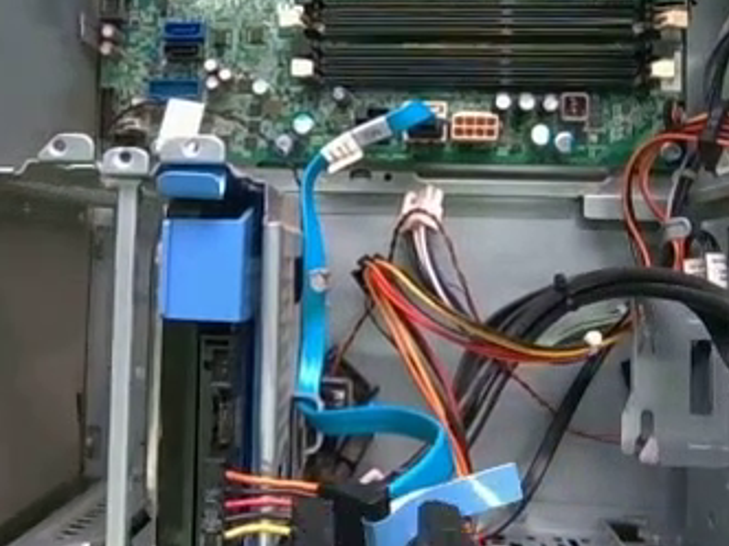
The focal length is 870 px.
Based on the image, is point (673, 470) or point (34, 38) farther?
point (673, 470)

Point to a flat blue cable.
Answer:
(354,419)

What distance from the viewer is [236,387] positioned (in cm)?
23.0

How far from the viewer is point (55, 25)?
1.065ft

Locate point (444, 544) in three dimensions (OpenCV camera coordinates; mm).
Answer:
(11, 39, 130)

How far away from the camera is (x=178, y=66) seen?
0.365 metres

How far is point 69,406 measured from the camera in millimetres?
354

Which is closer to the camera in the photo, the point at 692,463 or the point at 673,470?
the point at 692,463

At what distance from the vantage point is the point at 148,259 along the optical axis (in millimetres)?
235

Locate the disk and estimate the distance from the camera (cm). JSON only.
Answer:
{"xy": [205, 376], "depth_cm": 22.9}

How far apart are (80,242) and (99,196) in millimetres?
51

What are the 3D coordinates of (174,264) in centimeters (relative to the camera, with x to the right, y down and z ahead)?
(-4.9, -0.2, 22.3)

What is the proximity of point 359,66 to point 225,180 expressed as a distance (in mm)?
151

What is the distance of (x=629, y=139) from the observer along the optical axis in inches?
14.16

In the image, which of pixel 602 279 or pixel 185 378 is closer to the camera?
pixel 185 378

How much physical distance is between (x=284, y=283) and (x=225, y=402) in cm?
3.9

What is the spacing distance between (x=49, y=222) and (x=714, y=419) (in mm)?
255

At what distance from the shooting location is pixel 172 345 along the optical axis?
0.748 ft

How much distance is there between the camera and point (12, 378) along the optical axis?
299mm
